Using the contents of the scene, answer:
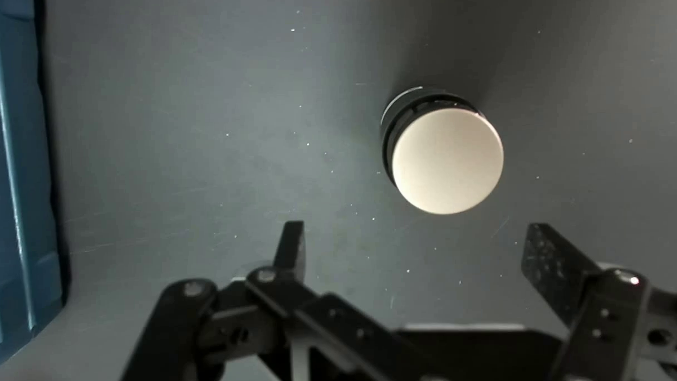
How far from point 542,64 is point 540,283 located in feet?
0.686

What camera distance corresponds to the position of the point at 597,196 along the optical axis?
323 mm

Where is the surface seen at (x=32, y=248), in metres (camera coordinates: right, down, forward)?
(-0.248, 0.047, 0.332)

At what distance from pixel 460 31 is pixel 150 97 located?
0.243 meters

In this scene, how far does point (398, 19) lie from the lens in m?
0.294

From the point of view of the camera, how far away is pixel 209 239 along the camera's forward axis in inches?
14.25

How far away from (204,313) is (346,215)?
250 mm

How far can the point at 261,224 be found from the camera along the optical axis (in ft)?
1.159

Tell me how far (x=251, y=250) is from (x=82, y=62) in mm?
201

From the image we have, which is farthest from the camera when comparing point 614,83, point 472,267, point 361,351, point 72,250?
point 72,250

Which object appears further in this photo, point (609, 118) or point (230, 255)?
point (230, 255)

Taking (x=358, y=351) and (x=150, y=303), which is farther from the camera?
(x=150, y=303)

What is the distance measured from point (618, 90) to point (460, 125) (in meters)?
0.182

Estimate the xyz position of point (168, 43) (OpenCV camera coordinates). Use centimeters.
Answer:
(-12.9, -11.2, 31.2)

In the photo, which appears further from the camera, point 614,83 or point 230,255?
point 230,255

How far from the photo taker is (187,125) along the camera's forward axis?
33.1 centimetres

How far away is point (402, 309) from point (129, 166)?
0.881ft

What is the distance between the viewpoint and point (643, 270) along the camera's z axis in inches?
13.37

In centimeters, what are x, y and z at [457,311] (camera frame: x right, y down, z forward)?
(10.7, 10.9, 36.6)

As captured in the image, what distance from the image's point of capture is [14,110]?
11.74 inches

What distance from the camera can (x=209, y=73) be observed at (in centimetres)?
31.7

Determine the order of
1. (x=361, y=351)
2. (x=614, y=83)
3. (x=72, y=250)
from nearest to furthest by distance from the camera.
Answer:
(x=361, y=351), (x=614, y=83), (x=72, y=250)

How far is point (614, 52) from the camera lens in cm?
29.0
